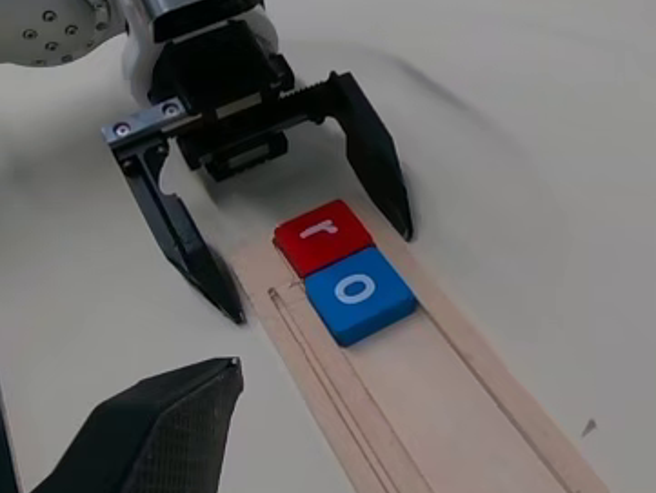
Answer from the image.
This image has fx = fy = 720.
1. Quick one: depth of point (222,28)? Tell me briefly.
28.1 cm, roughly.
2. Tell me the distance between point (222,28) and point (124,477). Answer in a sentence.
It comes to 23.8 cm.
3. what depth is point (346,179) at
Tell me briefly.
Roughly 31.1 cm from the viewpoint.
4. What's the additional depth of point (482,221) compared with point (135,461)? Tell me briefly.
Just about 20.7 cm.
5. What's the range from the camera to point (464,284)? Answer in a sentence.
It's about 25.6 cm away.
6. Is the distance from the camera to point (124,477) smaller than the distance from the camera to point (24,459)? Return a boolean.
True
